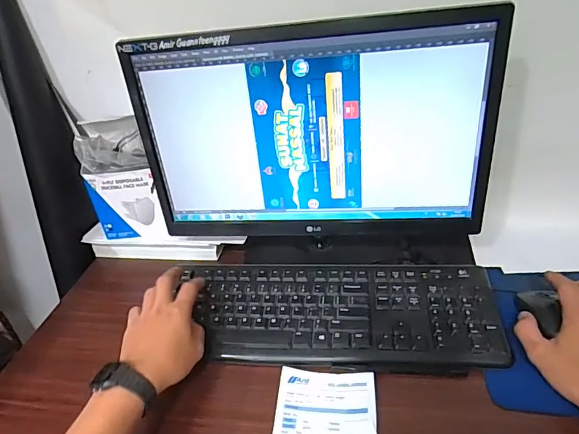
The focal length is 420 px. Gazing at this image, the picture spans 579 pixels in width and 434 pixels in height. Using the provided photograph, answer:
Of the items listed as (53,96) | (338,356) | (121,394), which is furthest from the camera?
(53,96)

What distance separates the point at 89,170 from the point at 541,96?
2.157 ft

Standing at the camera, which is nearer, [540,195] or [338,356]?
[338,356]

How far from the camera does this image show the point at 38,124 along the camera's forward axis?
2.097 ft

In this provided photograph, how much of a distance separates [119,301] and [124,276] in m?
0.07

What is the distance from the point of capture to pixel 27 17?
23.37 inches

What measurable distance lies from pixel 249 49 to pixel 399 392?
0.42 meters

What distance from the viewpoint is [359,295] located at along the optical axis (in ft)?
1.79

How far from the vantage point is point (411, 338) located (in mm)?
488

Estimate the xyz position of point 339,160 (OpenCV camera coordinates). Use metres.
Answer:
(0.063, -0.071, 0.529)

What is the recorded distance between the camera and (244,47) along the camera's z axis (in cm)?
47.7

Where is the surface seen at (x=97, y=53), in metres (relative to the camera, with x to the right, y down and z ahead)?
(-0.283, -0.242, 0.614)

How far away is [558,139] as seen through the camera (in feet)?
1.99

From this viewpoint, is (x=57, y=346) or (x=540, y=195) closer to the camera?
(x=57, y=346)

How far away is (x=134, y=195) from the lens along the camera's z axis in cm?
63.5

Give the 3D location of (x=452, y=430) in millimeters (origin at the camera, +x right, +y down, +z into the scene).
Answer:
(165, 216, 421)

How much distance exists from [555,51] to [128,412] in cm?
66.8

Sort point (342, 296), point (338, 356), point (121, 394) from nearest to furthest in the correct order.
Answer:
1. point (121, 394)
2. point (338, 356)
3. point (342, 296)

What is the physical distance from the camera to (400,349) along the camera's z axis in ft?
1.57

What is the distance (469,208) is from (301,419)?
1.067 feet

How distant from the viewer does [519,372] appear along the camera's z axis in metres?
0.45

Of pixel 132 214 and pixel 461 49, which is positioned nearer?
pixel 461 49

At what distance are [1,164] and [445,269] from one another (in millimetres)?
699
